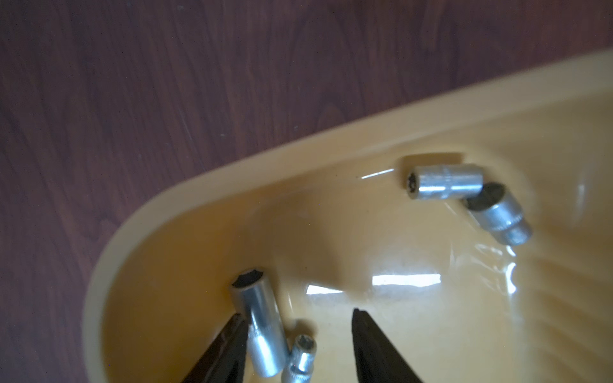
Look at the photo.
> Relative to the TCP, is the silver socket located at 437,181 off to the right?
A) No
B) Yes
B
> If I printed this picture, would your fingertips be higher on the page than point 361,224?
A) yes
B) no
B
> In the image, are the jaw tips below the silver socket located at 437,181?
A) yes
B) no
A
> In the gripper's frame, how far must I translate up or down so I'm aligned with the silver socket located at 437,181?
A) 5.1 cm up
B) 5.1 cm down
A
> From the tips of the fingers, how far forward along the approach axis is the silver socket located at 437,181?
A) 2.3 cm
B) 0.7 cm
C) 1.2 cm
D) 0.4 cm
A
